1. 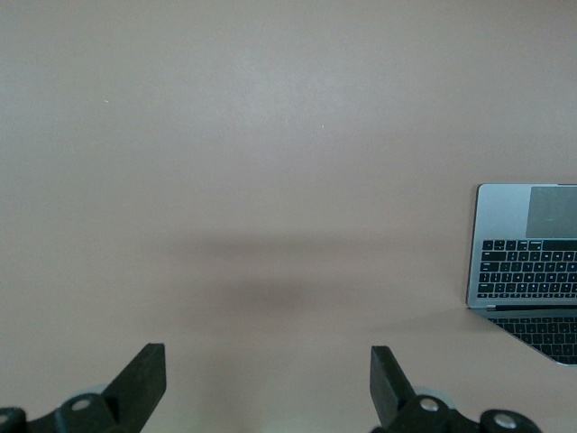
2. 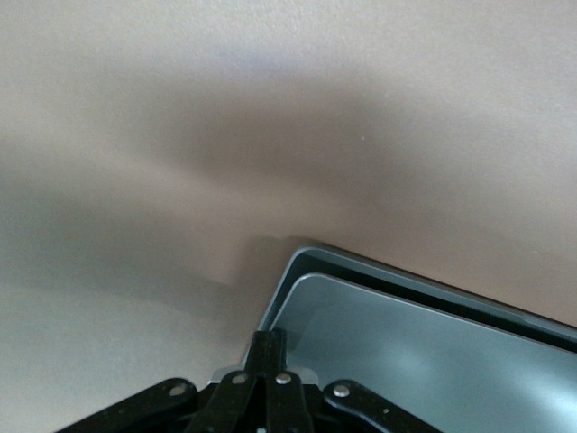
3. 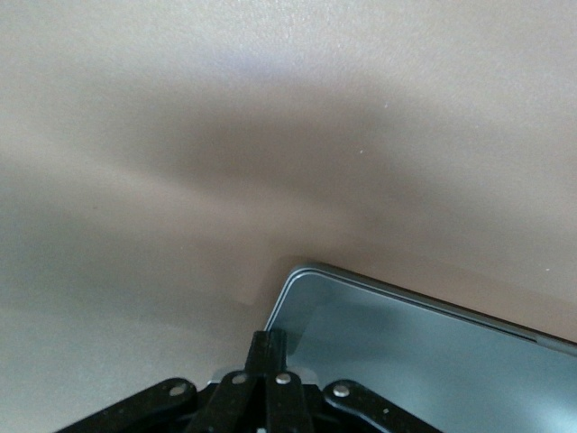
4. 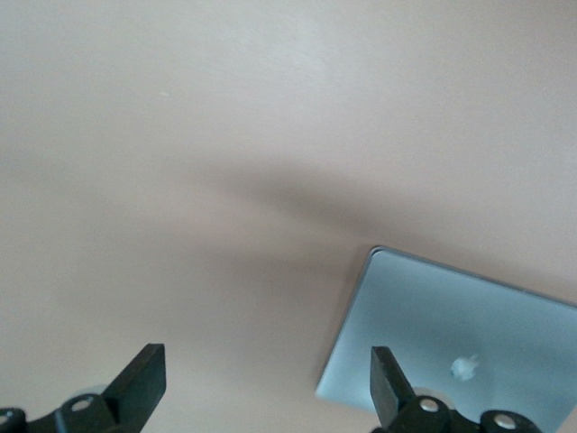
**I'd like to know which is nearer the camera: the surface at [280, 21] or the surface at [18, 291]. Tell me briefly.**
The surface at [280, 21] is nearer the lens.

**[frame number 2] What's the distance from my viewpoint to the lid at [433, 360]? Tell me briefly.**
Around 7.3 inches.

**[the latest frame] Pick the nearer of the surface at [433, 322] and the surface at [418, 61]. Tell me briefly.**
Going with the surface at [418, 61].

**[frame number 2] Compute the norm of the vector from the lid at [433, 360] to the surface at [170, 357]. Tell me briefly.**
Estimated: 5.7 inches.

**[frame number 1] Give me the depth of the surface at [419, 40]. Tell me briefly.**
About 20.4 inches from the camera.

